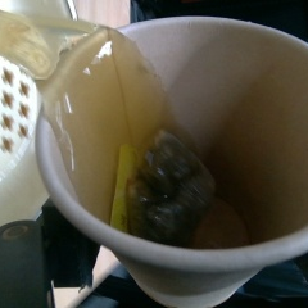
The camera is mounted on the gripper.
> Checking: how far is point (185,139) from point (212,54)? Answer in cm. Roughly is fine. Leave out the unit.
5
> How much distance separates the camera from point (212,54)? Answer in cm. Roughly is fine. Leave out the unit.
9
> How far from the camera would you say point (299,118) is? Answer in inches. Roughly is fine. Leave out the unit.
3
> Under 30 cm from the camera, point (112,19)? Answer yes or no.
No
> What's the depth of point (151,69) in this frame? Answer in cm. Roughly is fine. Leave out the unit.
10
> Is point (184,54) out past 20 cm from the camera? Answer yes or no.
No
